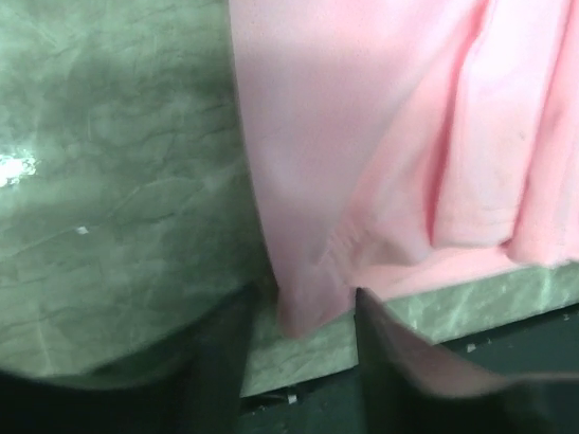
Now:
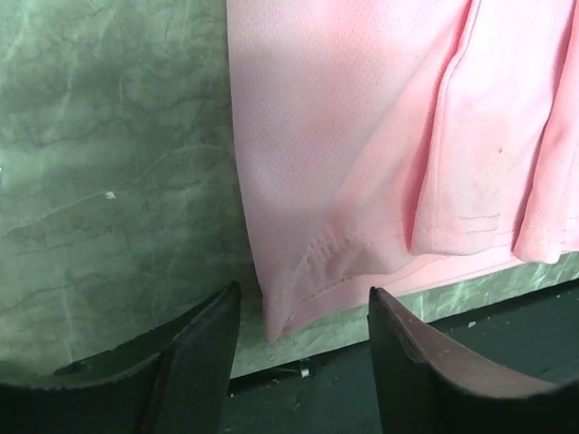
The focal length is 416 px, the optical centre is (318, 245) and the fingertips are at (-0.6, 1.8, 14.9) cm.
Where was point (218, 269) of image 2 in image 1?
[197, 299]
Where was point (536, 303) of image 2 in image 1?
[542, 325]
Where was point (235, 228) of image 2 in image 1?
[213, 259]
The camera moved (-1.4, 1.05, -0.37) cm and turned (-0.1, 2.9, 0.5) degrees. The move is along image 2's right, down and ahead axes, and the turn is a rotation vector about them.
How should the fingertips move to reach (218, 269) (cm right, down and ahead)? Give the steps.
In image 1: (197, 299)
Lens distortion: small
Without the rotation = (197, 299) rotated by (0.1, -2.9, -0.5) degrees = (174, 300)
Shift in x = 174 − 218 = -44 px
Pixels from centre = 174 − 318 = -144 px
Depth = (focal length × move right − pixels from centre × move ahead) ÷ shift = (416 × (-1.4) − (-144) × (-0.37)) ÷ (-44) = (-582.4 − 53.28) ÷ (-44) = -635.68 ÷ (-44) = 14.4 cm
Right of the camera = (x − centre x) × depth ÷ focal length = (218 − 318) × 14.4 ÷ 416 = -3.5 cm
Down from the camera = (y − centre y) × depth ÷ focal length = (269 − 245) × 14.4 ÷ 416 = 0.8 cm
From the fingertips = (right, down, depth) − fingertips = (-3.5, 0.8, 14.4) − (-0.6, 1.8, 14.9) = (-2.9, -1.0, -0.5) cm
Would closing now pinch that exact spot? maybe
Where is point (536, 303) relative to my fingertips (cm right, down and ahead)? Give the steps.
In image 1: (542, 325)
Lens distortion: small
Without the rotation = (542, 325) rotated by (0.1, -2.9, -0.5) degrees = (516, 320)
Shift in x = 516 − 536 = -20 px
Pixels from centre = 516 − 318 = 198 px
Depth = (focal length × move right − pixels from centre × move ahead) ÷ shift = (416 × (-1.4) − 198 × (-0.37)) ÷ (-20) = (-582.4 − (-73.26)) ÷ (-20) = -509.14 ÷ (-20) = 25.5 cm
Right of the camera ≈ 13.6 cm
Down from the camera ≈ 3.6 cm
From the fingertips = (right, down, depth) − fingertips = (13.6, 3.6, 25.5) − (-0.6, 1.8, 14.9) = (14.2, 1.8, 10.6) cm
Would closing now pinch that exact spot? no
